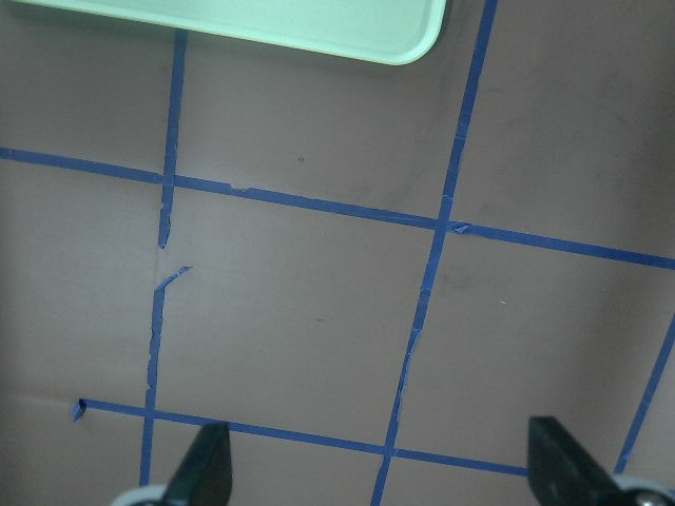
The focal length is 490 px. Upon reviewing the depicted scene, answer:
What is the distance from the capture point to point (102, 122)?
417mm

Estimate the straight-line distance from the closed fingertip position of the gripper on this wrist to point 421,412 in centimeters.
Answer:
34.7

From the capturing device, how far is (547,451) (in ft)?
0.43

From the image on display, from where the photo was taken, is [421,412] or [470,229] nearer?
[470,229]

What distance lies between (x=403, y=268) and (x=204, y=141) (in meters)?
0.21

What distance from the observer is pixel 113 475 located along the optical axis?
0.51 meters

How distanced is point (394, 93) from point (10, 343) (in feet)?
1.42

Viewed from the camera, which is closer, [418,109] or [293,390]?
[418,109]

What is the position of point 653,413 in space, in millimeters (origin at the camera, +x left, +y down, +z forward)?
(-311, 157, 482)

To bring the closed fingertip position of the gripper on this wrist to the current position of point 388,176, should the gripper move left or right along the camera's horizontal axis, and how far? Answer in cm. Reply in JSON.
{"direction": "right", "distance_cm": 3.1}

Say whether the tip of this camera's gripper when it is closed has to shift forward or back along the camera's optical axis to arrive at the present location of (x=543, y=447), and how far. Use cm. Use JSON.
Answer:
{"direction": "back", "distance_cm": 2.6}

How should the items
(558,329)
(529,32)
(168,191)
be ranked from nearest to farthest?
(529,32), (168,191), (558,329)

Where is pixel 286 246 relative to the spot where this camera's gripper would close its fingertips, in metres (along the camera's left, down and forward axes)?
(0.060, -0.066, 0.282)

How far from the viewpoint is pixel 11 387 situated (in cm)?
48.4

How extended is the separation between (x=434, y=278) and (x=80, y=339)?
13.44 inches

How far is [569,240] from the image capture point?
0.44 metres

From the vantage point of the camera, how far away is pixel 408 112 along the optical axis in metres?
0.41

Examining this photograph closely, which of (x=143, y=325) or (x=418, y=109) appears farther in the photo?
(x=143, y=325)

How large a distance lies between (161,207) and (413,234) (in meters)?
0.23

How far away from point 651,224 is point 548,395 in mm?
186

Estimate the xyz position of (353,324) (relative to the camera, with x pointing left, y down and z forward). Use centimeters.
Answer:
(-1.4, 6.5, 46.2)

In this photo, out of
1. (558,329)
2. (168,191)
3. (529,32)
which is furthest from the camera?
(558,329)

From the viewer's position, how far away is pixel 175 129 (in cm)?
41.7

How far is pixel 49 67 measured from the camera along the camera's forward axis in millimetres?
406

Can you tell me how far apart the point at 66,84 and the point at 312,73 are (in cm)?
20.7

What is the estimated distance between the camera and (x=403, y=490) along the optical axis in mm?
509

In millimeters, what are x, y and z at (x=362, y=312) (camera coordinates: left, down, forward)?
(-22, 54, 458)
